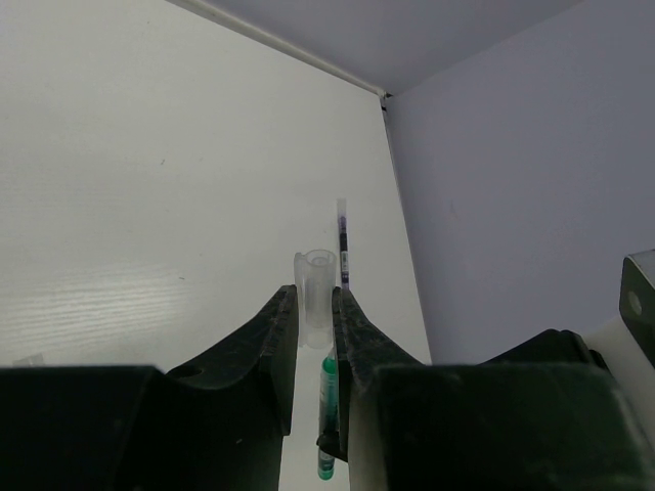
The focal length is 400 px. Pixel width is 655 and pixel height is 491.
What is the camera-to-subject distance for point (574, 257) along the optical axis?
0.615m

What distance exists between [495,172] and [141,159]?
22.01 inches

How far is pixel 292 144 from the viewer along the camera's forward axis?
553mm

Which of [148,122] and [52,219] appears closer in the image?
[52,219]

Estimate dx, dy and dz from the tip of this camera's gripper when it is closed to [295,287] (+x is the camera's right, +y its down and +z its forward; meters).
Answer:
(-0.007, -0.003, -0.008)

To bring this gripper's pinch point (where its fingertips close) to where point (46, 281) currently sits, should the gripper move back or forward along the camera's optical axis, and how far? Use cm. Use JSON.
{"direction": "forward", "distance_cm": 15.7}

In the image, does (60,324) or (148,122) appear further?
(148,122)

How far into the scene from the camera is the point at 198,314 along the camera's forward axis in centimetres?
39.7

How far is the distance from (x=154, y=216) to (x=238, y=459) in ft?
1.188

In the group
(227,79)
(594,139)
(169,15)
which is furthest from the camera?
(594,139)

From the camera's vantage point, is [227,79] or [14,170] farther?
[227,79]

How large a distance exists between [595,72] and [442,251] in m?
0.362

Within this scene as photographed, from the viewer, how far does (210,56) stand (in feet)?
1.562

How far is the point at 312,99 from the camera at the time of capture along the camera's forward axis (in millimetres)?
612

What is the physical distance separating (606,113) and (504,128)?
14.5cm

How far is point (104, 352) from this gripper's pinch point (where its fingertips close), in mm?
262

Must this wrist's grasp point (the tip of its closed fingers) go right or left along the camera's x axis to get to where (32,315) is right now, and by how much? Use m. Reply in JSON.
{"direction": "left", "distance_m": 0.217}

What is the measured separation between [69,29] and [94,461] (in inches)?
17.70

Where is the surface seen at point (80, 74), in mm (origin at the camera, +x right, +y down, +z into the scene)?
(-225, -159, 356)

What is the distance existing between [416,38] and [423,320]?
47.5 cm

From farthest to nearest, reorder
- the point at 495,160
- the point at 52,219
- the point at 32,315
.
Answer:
the point at 495,160, the point at 52,219, the point at 32,315

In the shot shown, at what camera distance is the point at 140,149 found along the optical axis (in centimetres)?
38.6

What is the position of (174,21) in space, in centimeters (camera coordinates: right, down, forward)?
(-17.6, -25.9, 44.7)

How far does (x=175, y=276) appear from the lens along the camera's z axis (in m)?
0.387

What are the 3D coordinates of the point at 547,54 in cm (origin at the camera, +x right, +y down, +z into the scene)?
(34.6, -31.4, 63.2)

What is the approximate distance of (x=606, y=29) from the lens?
583mm

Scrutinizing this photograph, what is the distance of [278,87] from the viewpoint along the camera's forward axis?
55.8 centimetres
